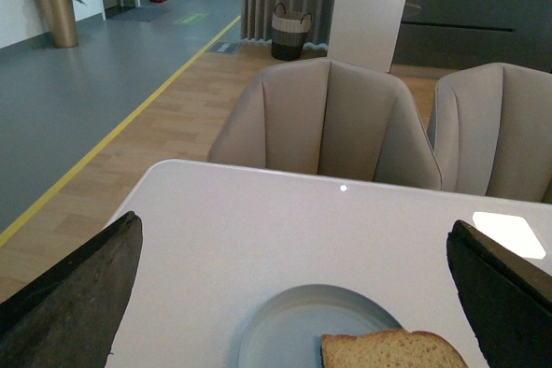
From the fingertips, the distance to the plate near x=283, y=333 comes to 15.4 inches.
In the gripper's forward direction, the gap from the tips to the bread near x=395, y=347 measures 6.1 inches.
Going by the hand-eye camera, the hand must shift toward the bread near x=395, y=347 down.
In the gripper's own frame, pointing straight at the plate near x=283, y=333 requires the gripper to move down.
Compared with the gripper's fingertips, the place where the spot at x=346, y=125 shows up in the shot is higher.
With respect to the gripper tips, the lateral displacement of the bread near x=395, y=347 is 5.3 inches right.
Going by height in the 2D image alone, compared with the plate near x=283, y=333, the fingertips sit higher.
